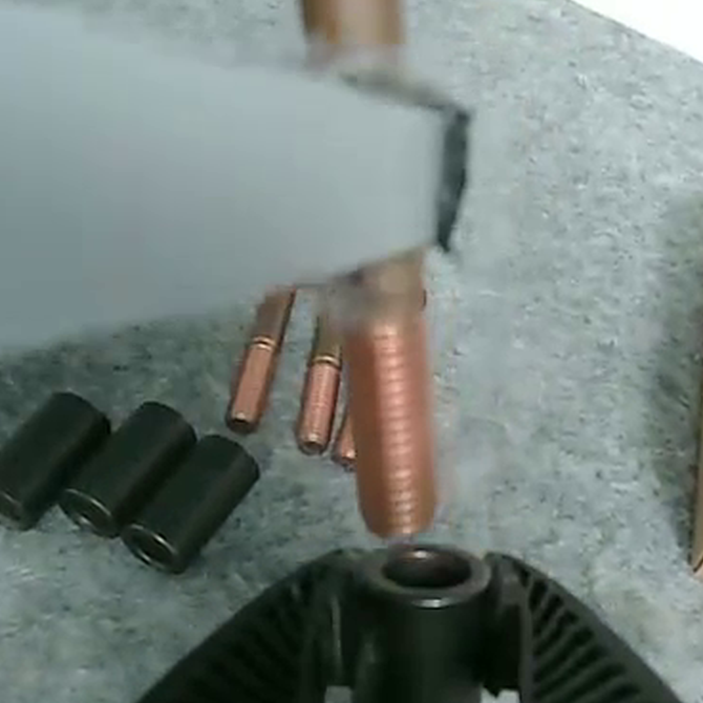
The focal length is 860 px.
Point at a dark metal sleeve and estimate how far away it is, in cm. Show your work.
Pixel: (18, 486)
Endpoints: (11, 438), (64, 482)
Apparent size = sqrt((64 - 11)^2 + (482 - 438)^2) = 69 px
Real size ≈ 1.7 cm
Distance from the camera = focal length * real size / apparent size = 860 * 1.7 / 69 = 21.2 cm
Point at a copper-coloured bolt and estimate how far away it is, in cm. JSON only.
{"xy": [260, 362], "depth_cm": 25.3}
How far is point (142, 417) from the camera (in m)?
0.227
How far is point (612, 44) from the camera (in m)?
0.449
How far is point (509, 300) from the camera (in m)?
0.301
